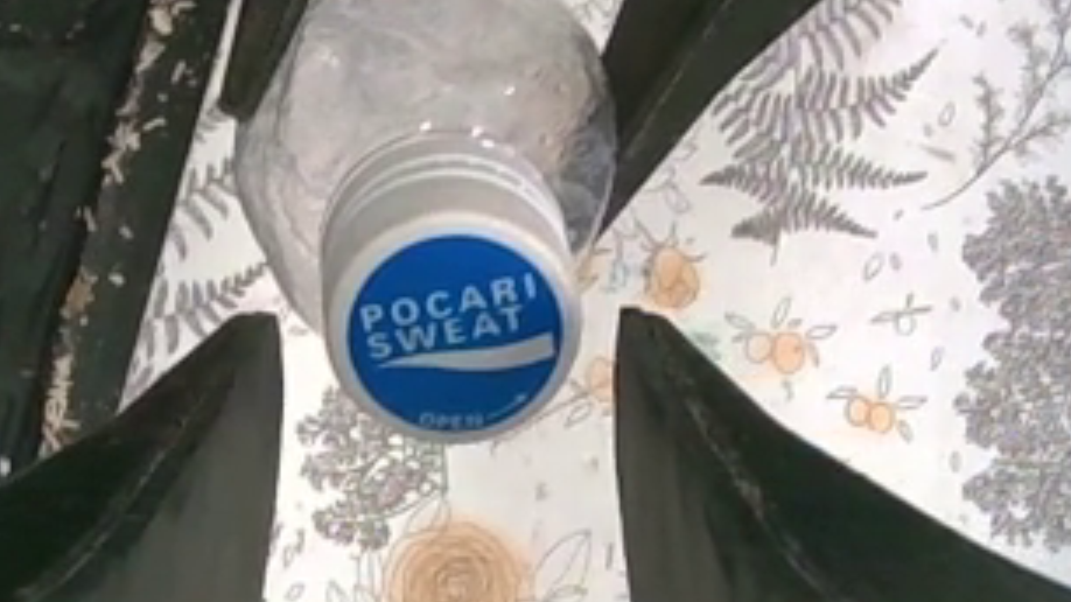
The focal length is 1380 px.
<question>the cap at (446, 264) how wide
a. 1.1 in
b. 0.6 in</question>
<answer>a</answer>
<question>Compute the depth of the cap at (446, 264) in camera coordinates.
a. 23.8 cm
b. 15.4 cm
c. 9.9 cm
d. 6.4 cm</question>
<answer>b</answer>
